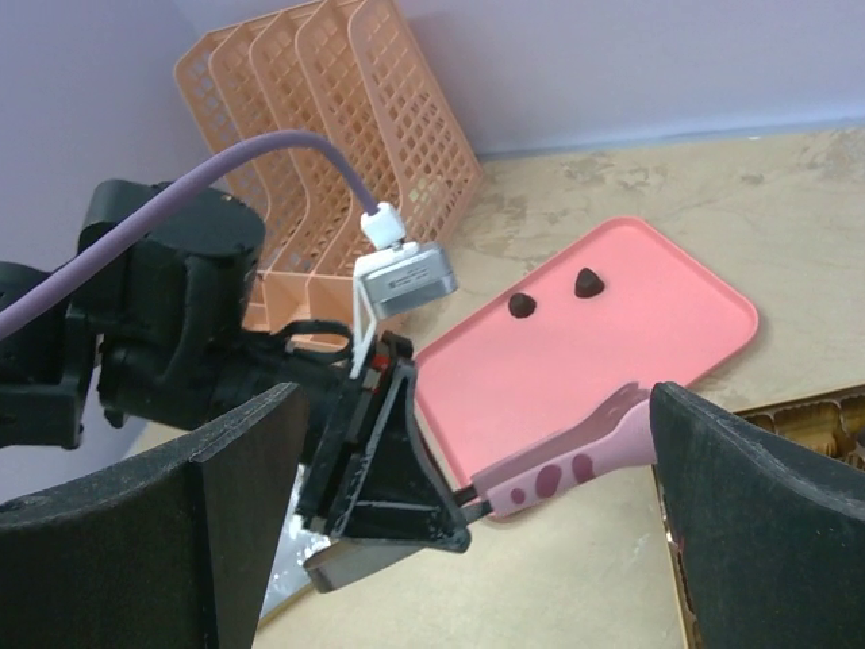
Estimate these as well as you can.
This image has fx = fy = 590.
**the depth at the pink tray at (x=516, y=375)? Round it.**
59 centimeters

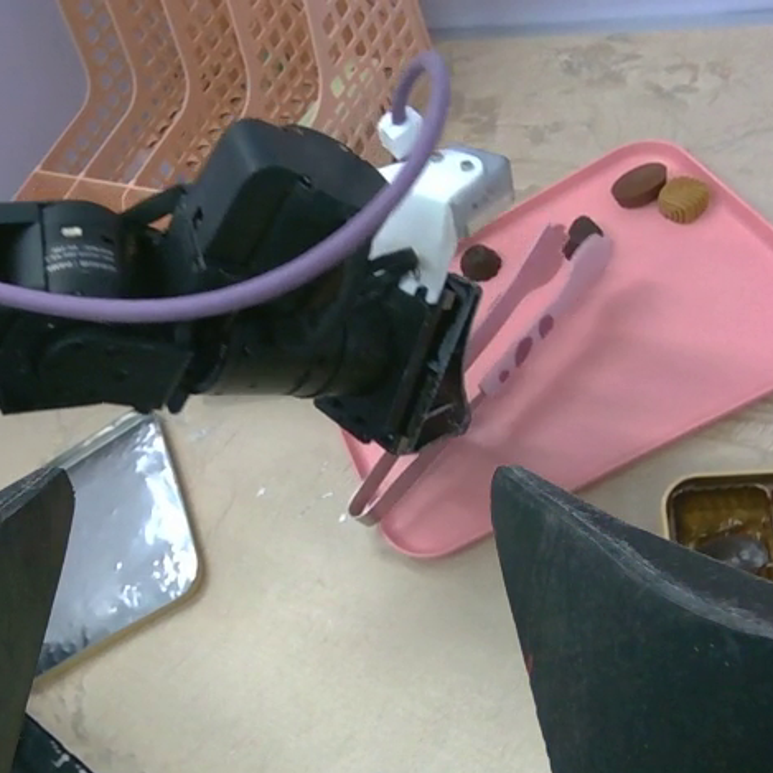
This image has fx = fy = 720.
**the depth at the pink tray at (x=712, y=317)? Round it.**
44 centimeters

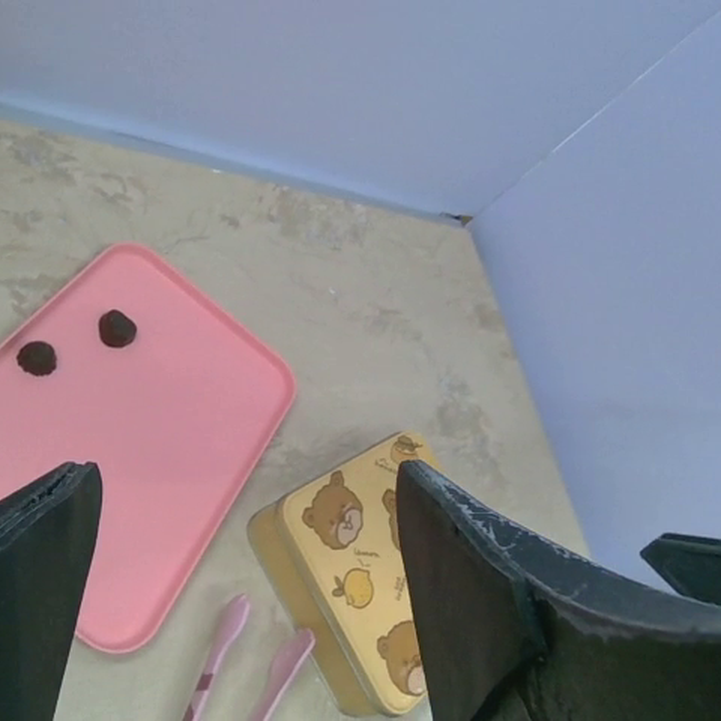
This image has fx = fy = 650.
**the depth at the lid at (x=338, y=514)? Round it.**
52 centimeters

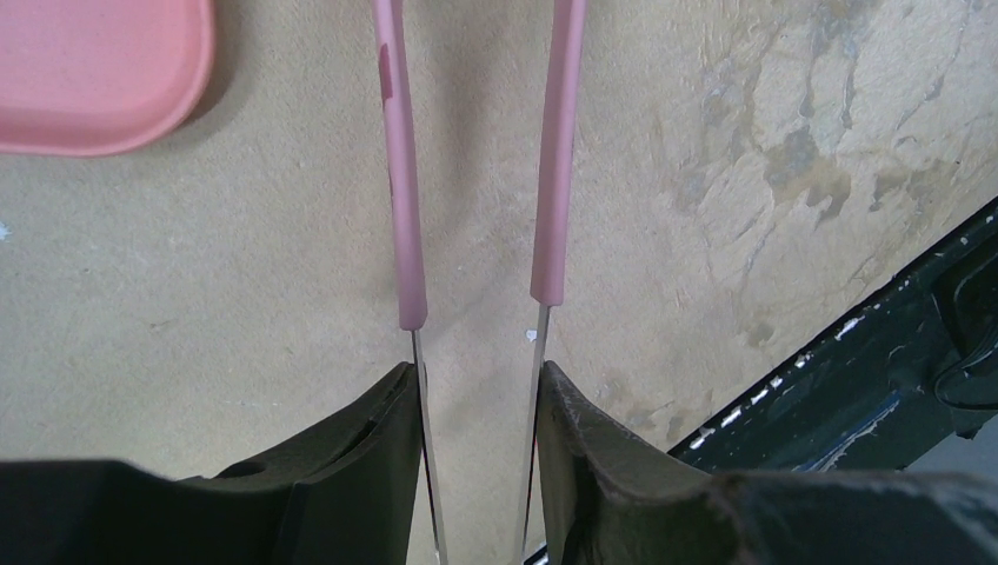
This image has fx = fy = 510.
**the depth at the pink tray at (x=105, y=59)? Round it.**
13 centimeters

